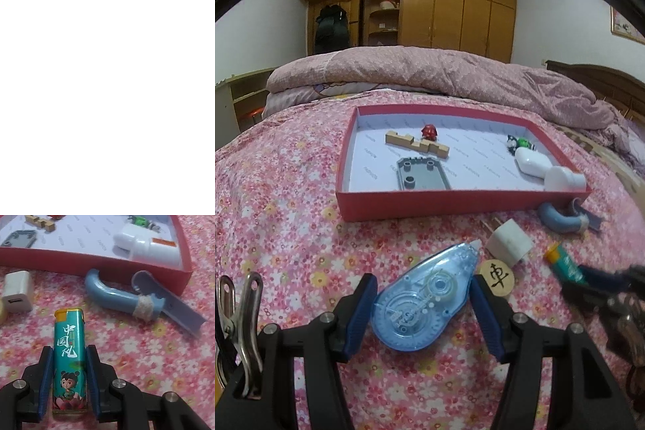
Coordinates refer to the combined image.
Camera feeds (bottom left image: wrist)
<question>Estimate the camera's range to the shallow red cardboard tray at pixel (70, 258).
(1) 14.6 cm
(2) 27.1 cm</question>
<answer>(1) 14.6 cm</answer>
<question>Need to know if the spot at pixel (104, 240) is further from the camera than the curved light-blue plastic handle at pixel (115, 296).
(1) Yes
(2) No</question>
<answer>(1) Yes</answer>
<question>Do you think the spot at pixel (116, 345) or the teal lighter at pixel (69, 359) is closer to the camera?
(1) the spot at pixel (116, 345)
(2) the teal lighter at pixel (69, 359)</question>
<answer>(2) the teal lighter at pixel (69, 359)</answer>
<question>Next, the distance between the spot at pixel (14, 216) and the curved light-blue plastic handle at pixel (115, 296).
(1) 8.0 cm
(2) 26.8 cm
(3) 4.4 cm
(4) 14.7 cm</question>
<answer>(2) 26.8 cm</answer>
